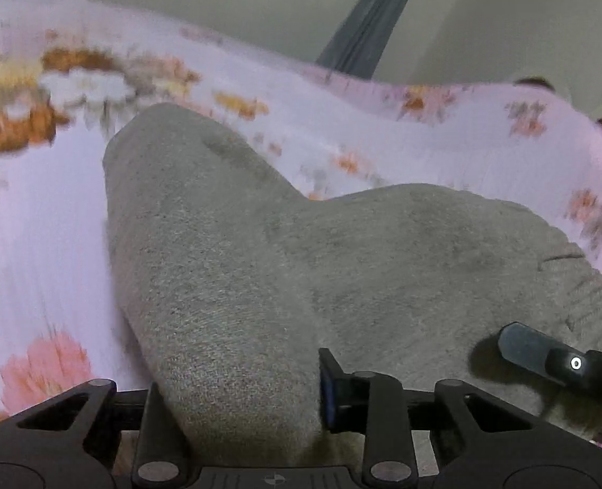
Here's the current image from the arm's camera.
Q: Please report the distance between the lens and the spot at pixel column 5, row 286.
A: 20.6 centimeters
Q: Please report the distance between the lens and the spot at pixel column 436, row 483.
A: 5.6 centimeters
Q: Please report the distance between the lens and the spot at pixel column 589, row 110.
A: 109.9 centimeters
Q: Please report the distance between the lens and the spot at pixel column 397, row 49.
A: 192.0 centimeters
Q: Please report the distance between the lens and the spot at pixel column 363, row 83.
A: 110.9 centimeters
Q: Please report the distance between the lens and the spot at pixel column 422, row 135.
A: 87.3 centimeters
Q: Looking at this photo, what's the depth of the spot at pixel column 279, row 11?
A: 167.6 centimeters
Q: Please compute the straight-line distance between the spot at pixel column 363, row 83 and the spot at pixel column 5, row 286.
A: 110.2 centimeters
